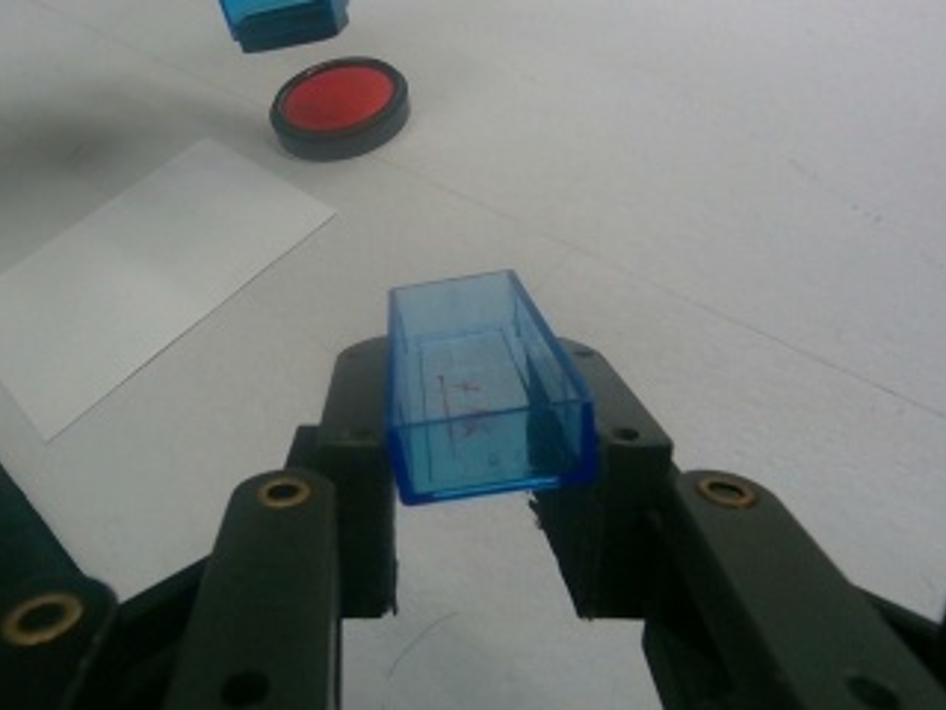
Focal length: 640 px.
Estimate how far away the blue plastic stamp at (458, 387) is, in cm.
8.5
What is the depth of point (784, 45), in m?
0.297
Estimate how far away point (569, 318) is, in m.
0.226
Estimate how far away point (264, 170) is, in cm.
30.8
